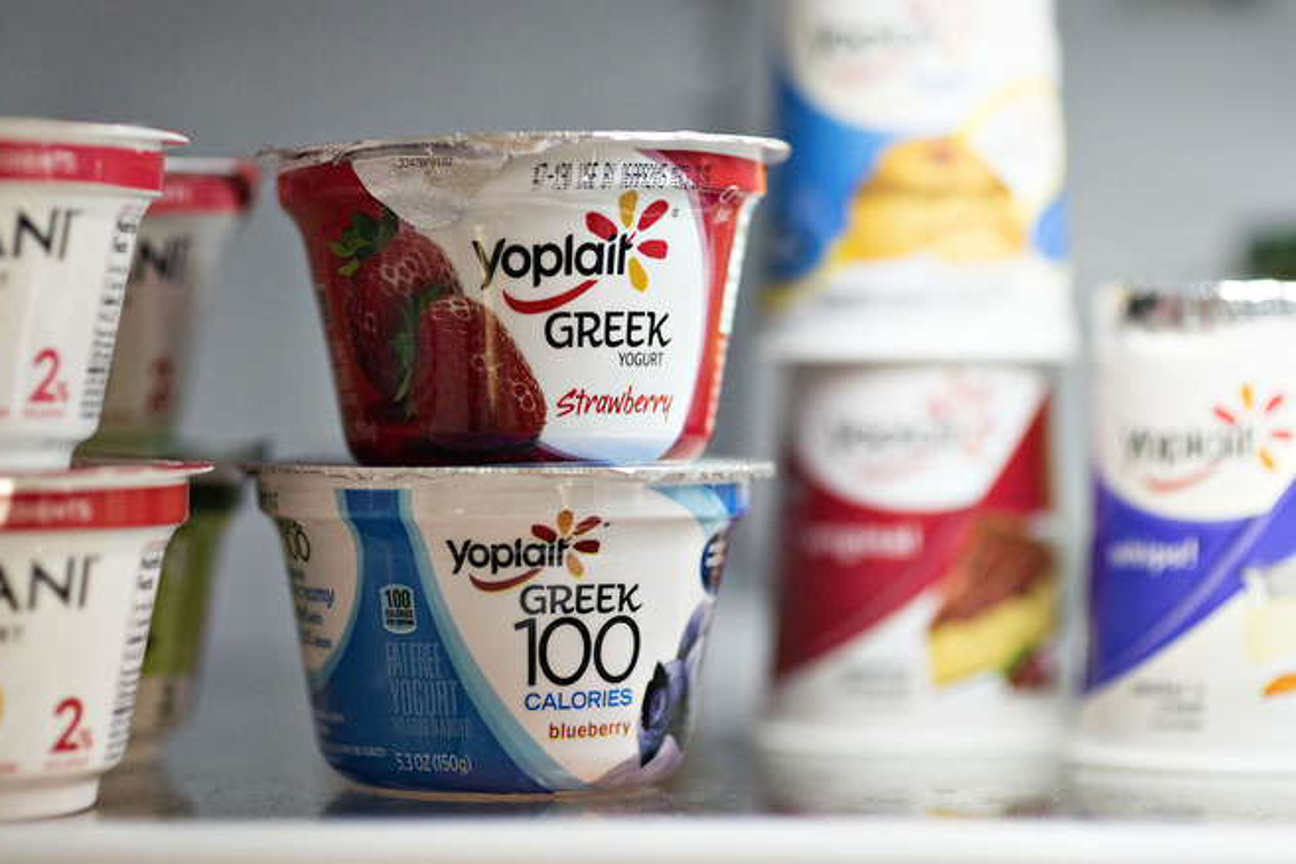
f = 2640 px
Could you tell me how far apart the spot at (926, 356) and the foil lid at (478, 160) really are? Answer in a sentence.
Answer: Measured in 3D, the distance from the spot at (926, 356) to the foil lid at (478, 160) is 12.6 cm.
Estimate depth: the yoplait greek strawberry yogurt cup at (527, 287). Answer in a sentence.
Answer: The yoplait greek strawberry yogurt cup at (527, 287) appears at a camera distance of 48.0 cm.
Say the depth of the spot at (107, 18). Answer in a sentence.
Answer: The spot at (107, 18) appears at a camera distance of 63.5 cm.
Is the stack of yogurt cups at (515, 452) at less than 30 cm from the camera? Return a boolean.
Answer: False
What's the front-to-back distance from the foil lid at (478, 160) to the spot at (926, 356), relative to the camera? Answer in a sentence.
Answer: The additional distance from the camera to the spot at (926, 356), beyond the foil lid at (478, 160), is 8.0 cm.
